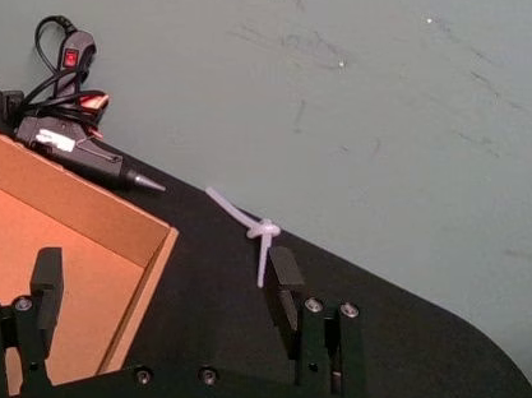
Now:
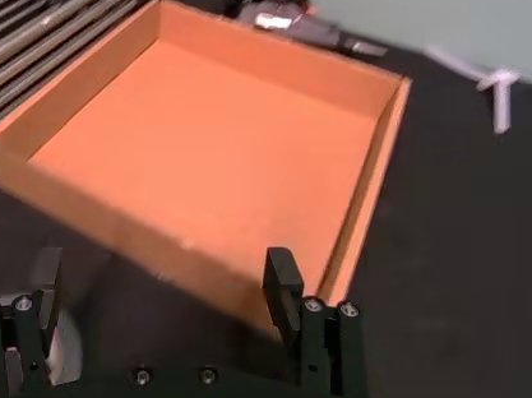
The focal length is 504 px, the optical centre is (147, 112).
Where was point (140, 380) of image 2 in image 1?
on the gripper
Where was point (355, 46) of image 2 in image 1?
[136, 178]
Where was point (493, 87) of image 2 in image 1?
[260, 237]
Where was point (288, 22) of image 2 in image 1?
[71, 143]
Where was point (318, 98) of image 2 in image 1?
[87, 235]
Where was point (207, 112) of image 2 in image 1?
out of view
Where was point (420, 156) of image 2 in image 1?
[182, 313]
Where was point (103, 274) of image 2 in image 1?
out of view
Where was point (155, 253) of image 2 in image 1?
out of view
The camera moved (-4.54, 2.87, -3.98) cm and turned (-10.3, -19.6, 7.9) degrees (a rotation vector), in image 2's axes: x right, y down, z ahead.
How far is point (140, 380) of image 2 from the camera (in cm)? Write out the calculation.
In image 1: it moves with the camera, so can't triangulate
Depth by eye ≈ 11.9 cm
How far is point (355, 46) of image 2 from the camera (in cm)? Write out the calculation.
In image 1: (136, 178)
Lens distortion: small
With the camera's turn undone = (136, 178) rotated by (10.3, 19.6, -7.9) degrees = (317, 76)
Parallax in x = 317 - 355 = -38 px
Pixels from centre = 317 - 147 = 170 px
Depth = (focal length * move right - pixels from centre * move ahead) / parallax = (504 * (-4.54) - 170 * (-3.98)) / (-38) = (-2288.16 - (-676.6)) / (-38) = -1611.56 / (-38) = 42.4 cm
